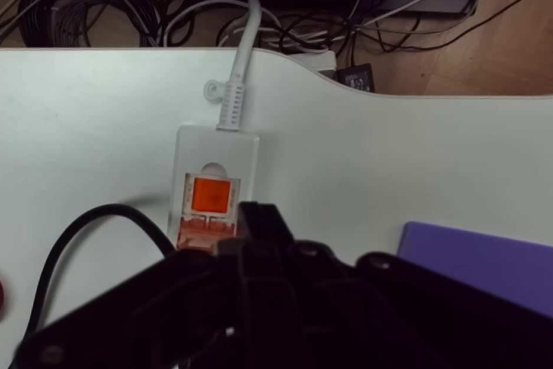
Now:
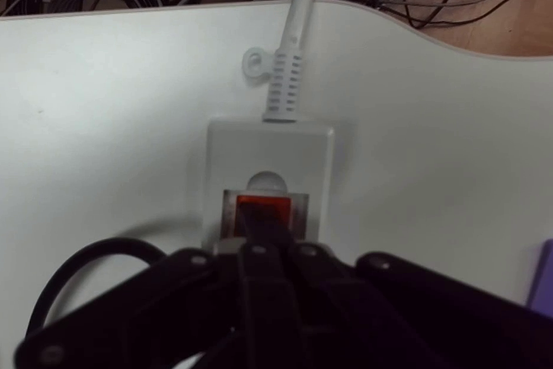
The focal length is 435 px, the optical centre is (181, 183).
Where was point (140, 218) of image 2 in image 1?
[128, 190]
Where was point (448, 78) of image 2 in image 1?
[345, 106]
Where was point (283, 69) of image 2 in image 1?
[230, 95]
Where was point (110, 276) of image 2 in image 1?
[109, 233]
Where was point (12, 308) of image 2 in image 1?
[31, 257]
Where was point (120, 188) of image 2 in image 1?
[115, 172]
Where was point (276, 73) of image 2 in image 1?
[226, 98]
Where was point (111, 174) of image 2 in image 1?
[109, 161]
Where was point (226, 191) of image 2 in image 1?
[187, 174]
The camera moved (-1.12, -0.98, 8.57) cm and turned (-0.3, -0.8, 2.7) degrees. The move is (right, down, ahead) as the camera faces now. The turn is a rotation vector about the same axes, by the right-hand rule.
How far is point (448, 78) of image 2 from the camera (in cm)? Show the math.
In image 1: (345, 106)
Lens distortion: small
Without the rotation = (345, 106) rotated by (0.3, 0.8, -2.7) degrees = (348, 95)
Shift in x = 348 - 448 = -100 px
Pixels from centre = 348 - 181 = 167 px
Depth = (focal length · move right - pixels from centre · move ahead) / shift = (435 · (-1.12) - 167 · 8.57) / (-100) = (-487.2 - 1431.19) / (-100) = -1918.39 / (-100) = 19.2 cm
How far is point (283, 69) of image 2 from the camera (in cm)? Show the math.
In image 1: (230, 95)
Lens distortion: small
Without the rotation = (230, 95) rotated by (0.3, 0.8, -2.7) degrees = (232, 90)
Shift in x = 232 - 283 = -51 px
Pixels from centre = 232 - 181 = 51 px
Depth = (focal length · move right - pixels from centre · move ahead) / shift = (435 · (-1.12) - 51 · 8.57) / (-51) = (-487.2 - 437.07) / (-51) = -924.27 / (-51) = 18.1 cm
